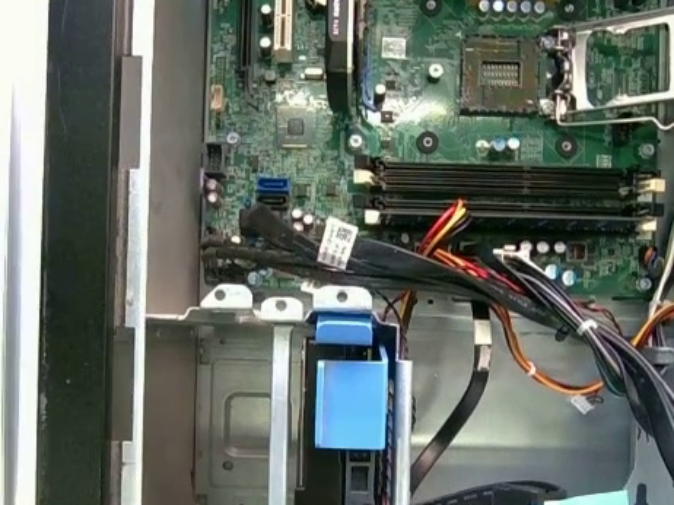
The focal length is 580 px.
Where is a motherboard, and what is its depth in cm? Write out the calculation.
Pixel: (372, 102)
Endpoints: (206, 133), (657, 139)
Span in pixels = sqrt((657 - 206)^2 + (139 - 133)^2) = 451 px
Physical span ≈ 24.2 cm
Depth = focal length * physical span / span in pixels = 580 * 24.2 / 451 = 31.1 cm
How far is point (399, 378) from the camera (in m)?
0.182
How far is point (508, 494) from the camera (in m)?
0.156
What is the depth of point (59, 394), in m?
0.155
